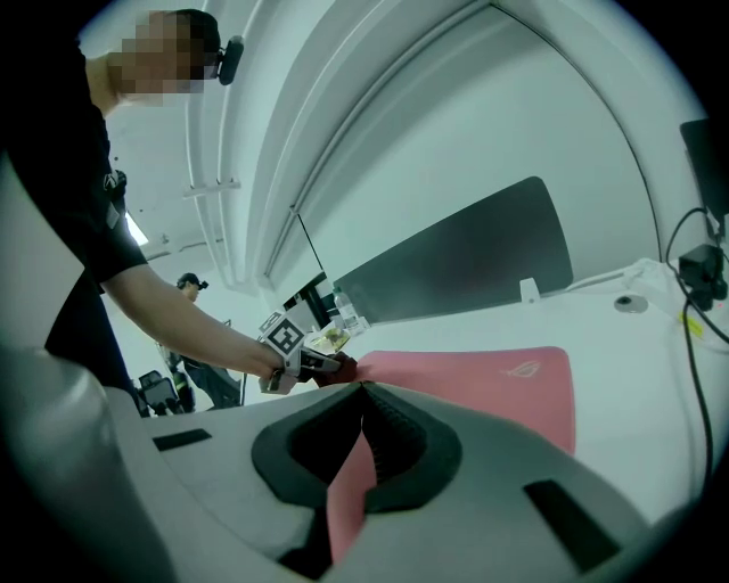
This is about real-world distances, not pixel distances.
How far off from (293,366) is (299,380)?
0.070 m

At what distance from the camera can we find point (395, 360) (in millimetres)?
387

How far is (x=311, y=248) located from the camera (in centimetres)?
139.0

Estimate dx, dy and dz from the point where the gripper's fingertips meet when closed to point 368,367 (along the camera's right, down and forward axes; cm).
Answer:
(1.5, 12.6, 30.7)

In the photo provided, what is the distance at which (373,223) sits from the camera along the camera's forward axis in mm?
862

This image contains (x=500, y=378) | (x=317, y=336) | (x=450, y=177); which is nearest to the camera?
(x=500, y=378)

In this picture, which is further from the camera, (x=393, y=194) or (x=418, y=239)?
(x=393, y=194)

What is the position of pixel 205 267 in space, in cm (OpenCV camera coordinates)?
(-312.0, -56.5, 263.7)

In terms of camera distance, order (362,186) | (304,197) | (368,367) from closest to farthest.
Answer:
(368,367) → (362,186) → (304,197)

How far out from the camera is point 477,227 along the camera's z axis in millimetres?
330

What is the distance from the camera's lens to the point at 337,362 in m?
0.379

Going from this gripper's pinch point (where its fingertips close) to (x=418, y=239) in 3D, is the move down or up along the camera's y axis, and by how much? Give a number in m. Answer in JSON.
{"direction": "up", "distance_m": 0.205}

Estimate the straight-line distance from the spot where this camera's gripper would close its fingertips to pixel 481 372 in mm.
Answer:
227

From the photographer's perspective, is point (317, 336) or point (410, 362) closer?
point (410, 362)

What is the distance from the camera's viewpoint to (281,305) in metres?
2.710

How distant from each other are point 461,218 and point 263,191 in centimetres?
152.5

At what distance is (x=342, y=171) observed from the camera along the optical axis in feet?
2.810

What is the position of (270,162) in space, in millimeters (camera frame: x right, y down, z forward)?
(-665, -940, 942)

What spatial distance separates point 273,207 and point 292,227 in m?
0.277

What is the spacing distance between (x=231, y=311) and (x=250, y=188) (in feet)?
8.283

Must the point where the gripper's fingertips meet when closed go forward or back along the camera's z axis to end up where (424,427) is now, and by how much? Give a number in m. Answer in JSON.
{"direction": "back", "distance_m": 0.049}

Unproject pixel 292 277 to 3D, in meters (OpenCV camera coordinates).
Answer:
(-0.860, -0.219, 1.935)

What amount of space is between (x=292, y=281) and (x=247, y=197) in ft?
3.430

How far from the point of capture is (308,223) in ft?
4.237

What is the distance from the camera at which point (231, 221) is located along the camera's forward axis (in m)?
1.391

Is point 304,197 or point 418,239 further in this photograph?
point 304,197

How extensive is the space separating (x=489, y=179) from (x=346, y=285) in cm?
67.5
